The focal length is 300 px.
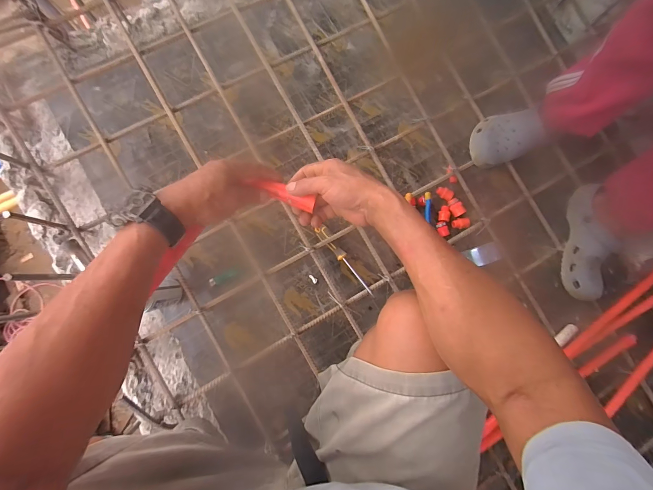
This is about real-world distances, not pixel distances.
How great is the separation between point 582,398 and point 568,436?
0.042 meters

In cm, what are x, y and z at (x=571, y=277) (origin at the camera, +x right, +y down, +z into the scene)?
(60.9, 8.1, 74.1)

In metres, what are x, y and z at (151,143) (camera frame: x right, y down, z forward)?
(-0.451, -0.261, 0.766)

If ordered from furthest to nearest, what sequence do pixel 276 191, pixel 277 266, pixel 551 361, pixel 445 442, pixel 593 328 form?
1. pixel 593 328
2. pixel 277 266
3. pixel 276 191
4. pixel 445 442
5. pixel 551 361

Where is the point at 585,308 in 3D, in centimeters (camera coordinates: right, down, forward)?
(70.7, 17.4, 81.5)

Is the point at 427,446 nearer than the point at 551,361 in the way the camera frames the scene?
No

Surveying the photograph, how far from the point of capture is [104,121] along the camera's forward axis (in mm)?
755

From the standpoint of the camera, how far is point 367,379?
1.196ft

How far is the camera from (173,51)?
797 mm

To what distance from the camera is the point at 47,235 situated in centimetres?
70.3

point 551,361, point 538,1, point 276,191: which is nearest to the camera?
point 551,361

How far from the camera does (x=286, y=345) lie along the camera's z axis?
760mm

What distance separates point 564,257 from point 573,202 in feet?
0.460

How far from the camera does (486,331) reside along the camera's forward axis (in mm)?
274

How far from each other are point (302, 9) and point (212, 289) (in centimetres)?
79.7

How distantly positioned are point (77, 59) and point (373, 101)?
0.802 m

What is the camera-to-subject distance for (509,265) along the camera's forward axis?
30.26 inches

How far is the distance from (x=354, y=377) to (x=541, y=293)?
757 mm

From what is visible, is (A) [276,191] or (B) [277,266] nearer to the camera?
(A) [276,191]

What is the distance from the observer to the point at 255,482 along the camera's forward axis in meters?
0.450

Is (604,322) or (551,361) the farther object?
(604,322)

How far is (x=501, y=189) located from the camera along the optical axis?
85.1cm

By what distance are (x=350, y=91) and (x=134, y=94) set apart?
0.570 m
